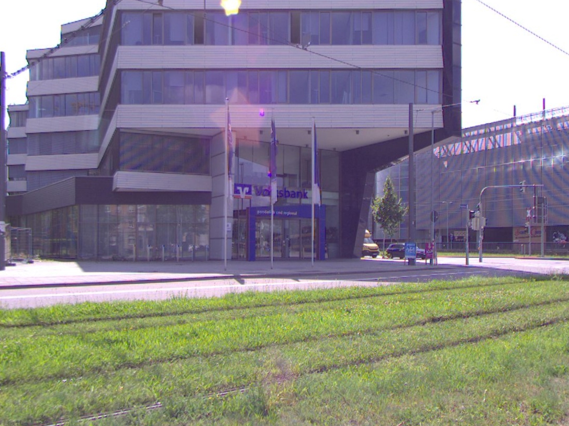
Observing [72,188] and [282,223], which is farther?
[282,223]

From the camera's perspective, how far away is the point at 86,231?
117 feet

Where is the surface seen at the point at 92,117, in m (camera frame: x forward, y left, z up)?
(50.64, 18.82, 8.93)

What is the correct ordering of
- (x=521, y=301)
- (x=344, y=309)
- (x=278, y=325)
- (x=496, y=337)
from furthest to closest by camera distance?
1. (x=521, y=301)
2. (x=344, y=309)
3. (x=278, y=325)
4. (x=496, y=337)

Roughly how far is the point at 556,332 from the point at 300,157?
3971cm

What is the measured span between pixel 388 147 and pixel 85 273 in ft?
81.4

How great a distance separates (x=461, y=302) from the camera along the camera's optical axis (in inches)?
427

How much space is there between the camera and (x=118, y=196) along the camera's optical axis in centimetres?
3537

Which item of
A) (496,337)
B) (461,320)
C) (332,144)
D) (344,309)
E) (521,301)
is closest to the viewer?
(496,337)

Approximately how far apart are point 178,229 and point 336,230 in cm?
1278

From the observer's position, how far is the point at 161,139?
34366 mm

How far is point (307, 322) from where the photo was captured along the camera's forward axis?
27.1ft

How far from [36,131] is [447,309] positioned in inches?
2026

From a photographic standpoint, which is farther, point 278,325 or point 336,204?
point 336,204

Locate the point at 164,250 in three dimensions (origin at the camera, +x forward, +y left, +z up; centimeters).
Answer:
(3567, 836, -254)

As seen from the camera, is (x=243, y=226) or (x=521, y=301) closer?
(x=521, y=301)

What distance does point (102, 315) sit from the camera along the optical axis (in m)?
9.43

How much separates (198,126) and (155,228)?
759 cm

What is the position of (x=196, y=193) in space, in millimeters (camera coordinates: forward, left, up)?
(35476, 6097, 1285)

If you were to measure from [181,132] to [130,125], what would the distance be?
11.0 ft

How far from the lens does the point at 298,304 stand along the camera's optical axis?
420 inches

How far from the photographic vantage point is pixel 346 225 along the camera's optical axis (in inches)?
1588

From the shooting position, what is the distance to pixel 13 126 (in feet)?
238
